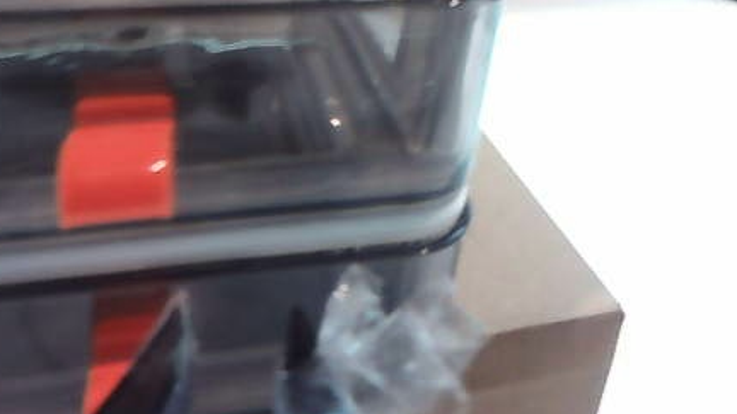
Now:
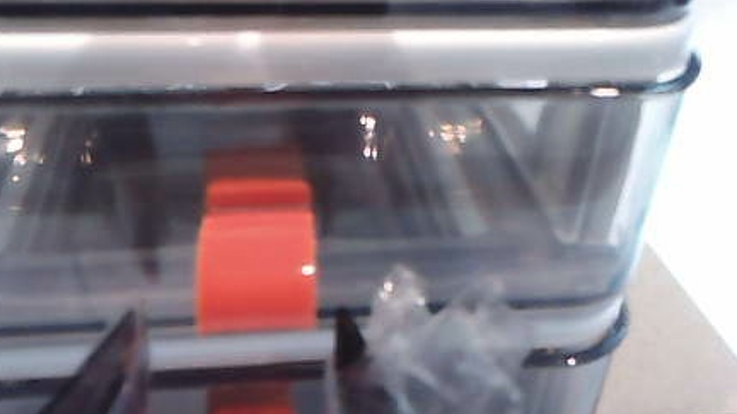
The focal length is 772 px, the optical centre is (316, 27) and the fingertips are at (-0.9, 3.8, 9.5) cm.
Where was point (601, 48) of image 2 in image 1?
out of view
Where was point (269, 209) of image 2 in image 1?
[132, 120]
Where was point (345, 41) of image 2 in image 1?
out of view
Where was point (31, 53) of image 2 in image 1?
out of view
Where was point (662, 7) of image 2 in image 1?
out of view
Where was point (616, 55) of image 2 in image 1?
out of view
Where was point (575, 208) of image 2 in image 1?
[418, 113]
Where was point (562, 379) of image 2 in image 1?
[417, 266]
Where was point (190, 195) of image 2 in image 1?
[65, 116]
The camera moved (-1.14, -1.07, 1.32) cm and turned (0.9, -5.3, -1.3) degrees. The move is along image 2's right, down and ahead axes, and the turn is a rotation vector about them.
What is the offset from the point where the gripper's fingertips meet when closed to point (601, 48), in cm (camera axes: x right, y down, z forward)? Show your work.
Same point in image 1: out of view, so can't triangulate
Estimated depth ≈ 11.4 cm
Right of the camera = (x - centre x) · depth / focal length = (601 - 316) · 11.4 / 772 = 4.2 cm
Down from the camera = (y - centre y) · depth / focal length = (48 - 27) · 11.4 / 772 = 0.3 cm
Offset = (right, down, depth) - fingertips = (4.2, 0.3, 11.4) - (-0.9, 3.8, 9.5) = (5.1, -3.5, 1.9) cm
Between the fingers? no
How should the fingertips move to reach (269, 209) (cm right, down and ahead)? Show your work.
Same point in image 1: (132, 120)
Lens distortion: small
With the camera's turn undone = (132, 120) rotated by (-0.9, 5.3, 1.3) degrees = (204, 127)
Parallax in y = 127 - 209 = -82 px
Pixels from centre = 127 - 27 = 100 px
Depth = (focal length · move down - pixels from centre · move ahead) / parallax = (772 · (-1.07) - 100 · 1.32) / (-82) = (-826.04 - 132) / (-82) = -958.04 / (-82) = 11.7 cm
Right of the camera = (x - centre x) · depth / focal length = (269 - 316) · 11.7 / 772 = -0.7 cm
Down from the camera = (y - centre y) · depth / focal length = (209 - 27) · 11.7 / 772 = 2.8 cm
Offset = (right, down, depth) - fingertips = (-0.7, 2.8, 11.7) - (-0.9, 3.8, 9.5) = (0.2, -1.0, 2.2) cm
Between the fingers? no
